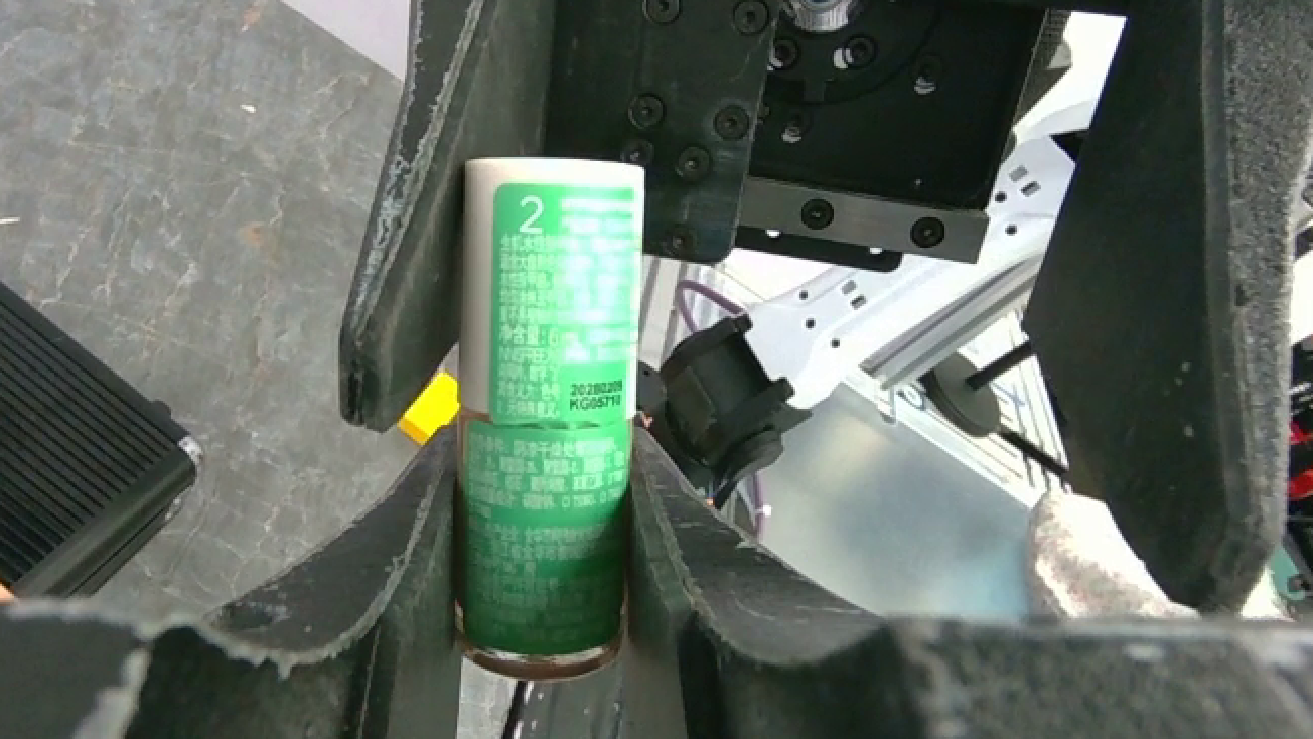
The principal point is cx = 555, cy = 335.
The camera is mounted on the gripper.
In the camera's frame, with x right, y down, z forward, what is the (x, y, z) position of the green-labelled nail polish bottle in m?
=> (-0.001, 0.014, 0.103)
